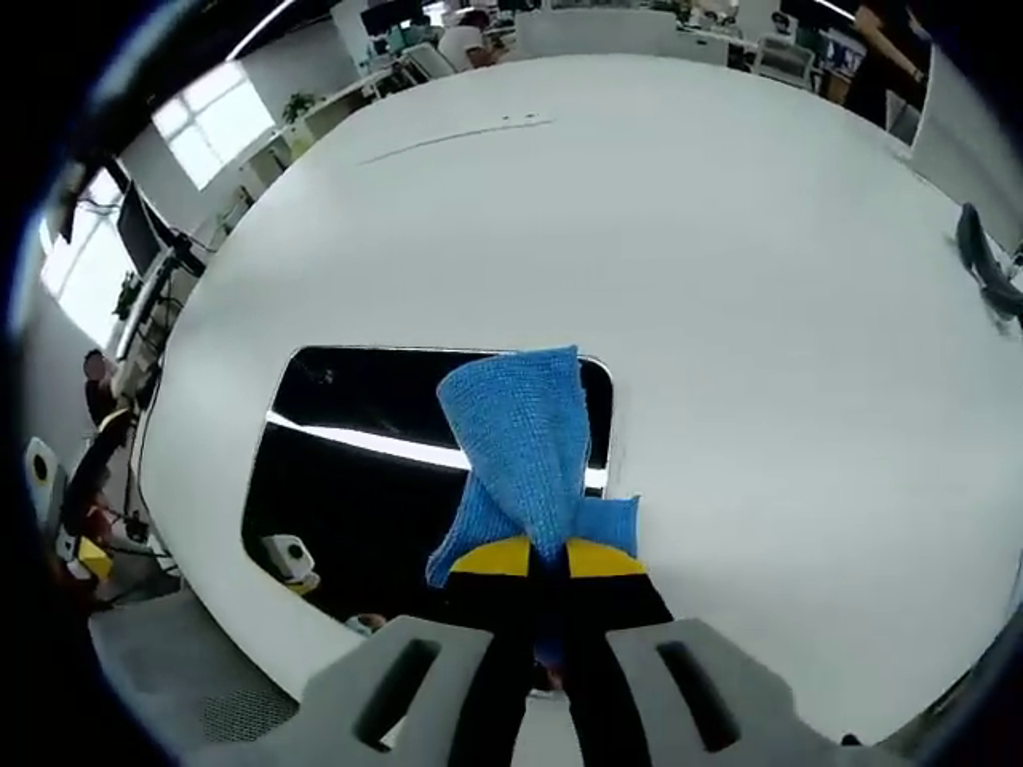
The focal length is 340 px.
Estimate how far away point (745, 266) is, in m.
0.172
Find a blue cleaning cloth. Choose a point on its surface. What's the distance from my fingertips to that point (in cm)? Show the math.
Where the fingertips would meet: pixel (557, 526), depth ≈ 12.8 cm
Blue cleaning cloth: pixel (513, 406), depth ≈ 11.2 cm
Forward = object depth - fingertip depth = 11.2 - 12.8 = -1.6 cm
Right of the fingertips ≈ -1.6 cm
Down from the fingertips ≈ -5.0 cm
Distance = √(forward² + right² + down²) = √((-1.6)² + (-1.6)² + (-5.0)²) = 5.5 cm
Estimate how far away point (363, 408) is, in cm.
17.4
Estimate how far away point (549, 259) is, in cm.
19.7
